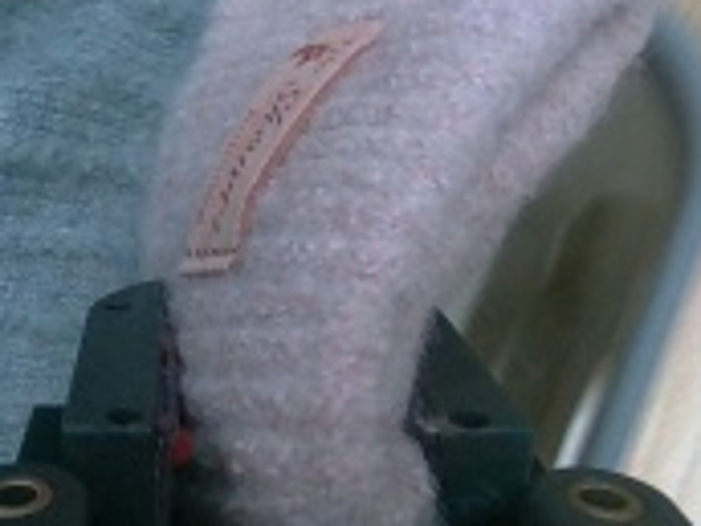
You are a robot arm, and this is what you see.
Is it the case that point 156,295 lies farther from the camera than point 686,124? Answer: No
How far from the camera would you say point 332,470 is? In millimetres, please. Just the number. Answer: 81
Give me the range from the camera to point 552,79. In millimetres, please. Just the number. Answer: 105
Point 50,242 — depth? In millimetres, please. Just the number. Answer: 116
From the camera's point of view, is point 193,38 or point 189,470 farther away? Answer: point 193,38
